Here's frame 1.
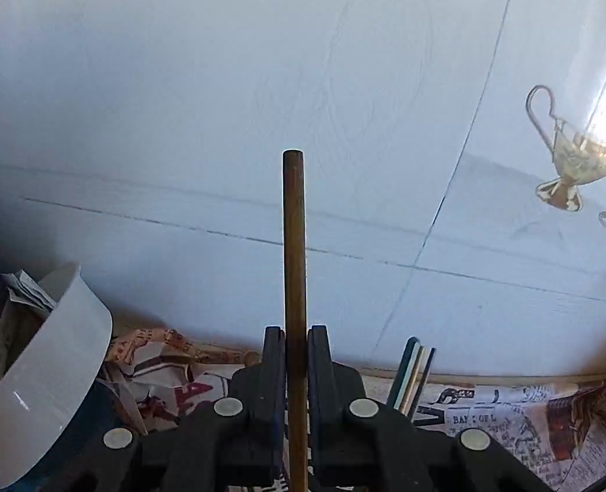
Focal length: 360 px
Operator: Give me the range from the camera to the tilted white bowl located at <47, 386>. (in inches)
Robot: 5.6 inches
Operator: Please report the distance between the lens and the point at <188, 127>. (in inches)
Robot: 8.2 inches
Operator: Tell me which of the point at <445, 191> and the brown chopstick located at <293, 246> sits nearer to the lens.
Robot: the brown chopstick located at <293, 246>
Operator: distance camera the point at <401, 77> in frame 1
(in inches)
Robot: 7.4 inches
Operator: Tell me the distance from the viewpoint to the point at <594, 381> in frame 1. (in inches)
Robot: 13.5 inches
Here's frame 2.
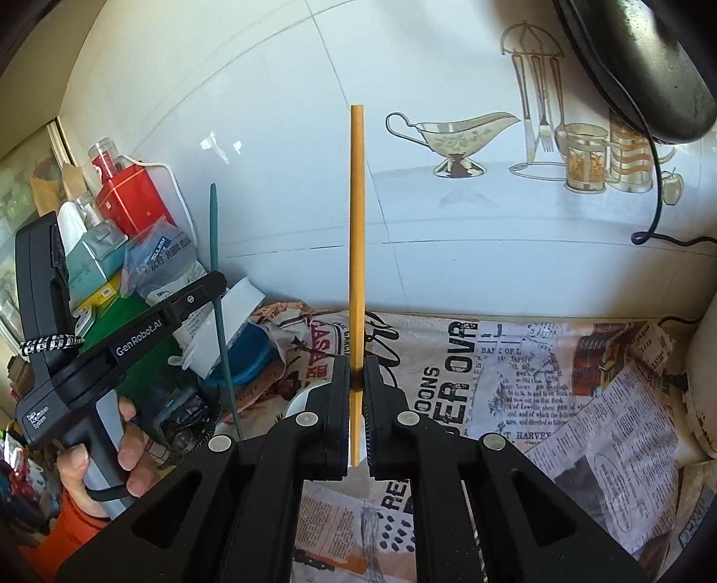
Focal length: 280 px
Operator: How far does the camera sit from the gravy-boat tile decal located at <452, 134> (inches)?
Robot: 8.9 inches
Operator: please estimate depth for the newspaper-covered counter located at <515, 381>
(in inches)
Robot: 12.8 inches
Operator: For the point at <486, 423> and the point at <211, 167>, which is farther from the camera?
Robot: the point at <211, 167>
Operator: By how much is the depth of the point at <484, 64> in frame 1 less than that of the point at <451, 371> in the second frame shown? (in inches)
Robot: 7.8 inches
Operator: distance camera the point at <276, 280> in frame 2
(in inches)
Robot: 19.3 inches
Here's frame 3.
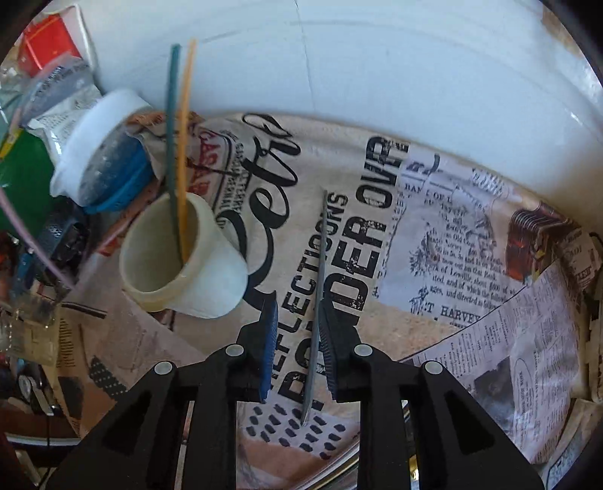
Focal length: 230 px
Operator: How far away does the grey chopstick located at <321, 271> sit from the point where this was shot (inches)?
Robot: 8.6 inches
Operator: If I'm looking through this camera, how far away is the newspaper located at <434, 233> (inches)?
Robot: 8.5 inches
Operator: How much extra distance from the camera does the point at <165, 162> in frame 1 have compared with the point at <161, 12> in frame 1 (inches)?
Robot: 2.2 inches
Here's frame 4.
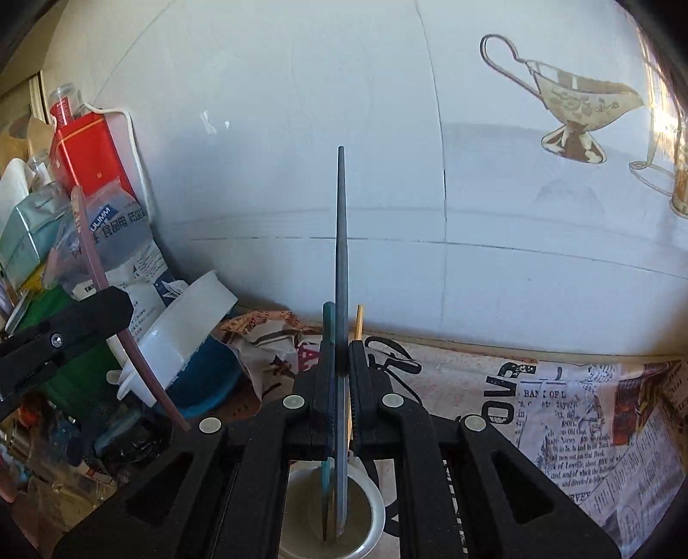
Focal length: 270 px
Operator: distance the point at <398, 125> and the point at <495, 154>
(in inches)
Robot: 2.7 inches
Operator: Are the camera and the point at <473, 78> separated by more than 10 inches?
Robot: no
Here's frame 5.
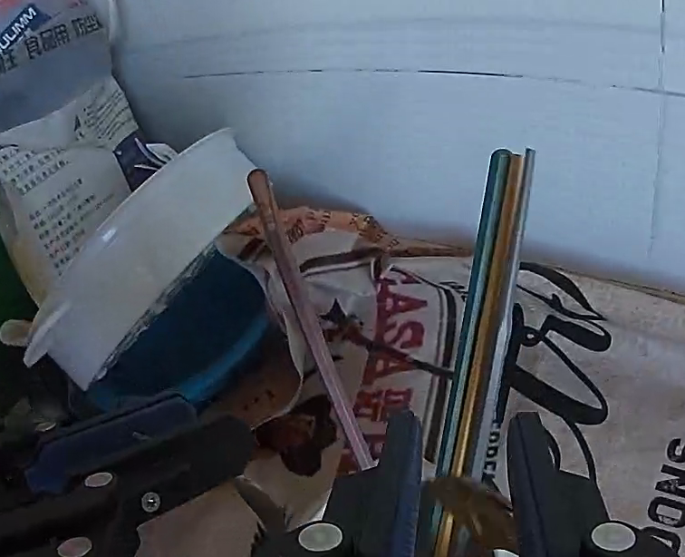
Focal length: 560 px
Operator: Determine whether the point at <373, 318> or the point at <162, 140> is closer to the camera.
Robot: the point at <373, 318>
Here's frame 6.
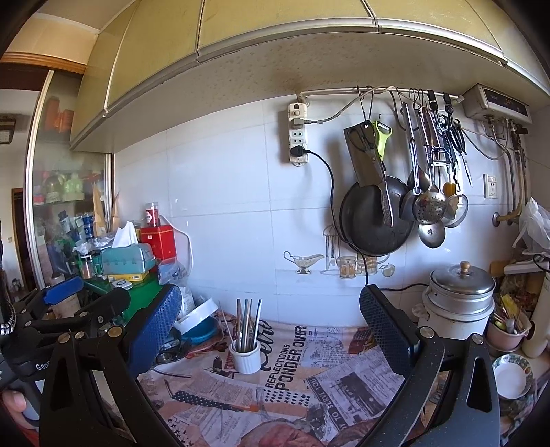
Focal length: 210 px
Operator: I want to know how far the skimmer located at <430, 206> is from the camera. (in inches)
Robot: 18.1 inches
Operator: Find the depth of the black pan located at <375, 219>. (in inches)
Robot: 20.8 inches
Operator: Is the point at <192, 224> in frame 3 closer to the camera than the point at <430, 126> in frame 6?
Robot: yes
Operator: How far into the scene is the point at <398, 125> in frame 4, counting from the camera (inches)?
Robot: 6.0 inches
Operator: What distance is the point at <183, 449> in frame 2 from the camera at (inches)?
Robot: 13.7 inches
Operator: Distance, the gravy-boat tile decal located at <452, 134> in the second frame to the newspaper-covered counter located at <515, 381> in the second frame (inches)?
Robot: 12.7 inches
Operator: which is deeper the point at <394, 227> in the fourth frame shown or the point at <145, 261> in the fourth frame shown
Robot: the point at <145, 261> in the fourth frame shown
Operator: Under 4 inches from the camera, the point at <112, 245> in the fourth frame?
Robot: no
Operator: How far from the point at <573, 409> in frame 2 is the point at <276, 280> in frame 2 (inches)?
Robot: 20.6 inches
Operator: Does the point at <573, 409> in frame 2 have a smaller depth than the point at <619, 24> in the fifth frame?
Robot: no
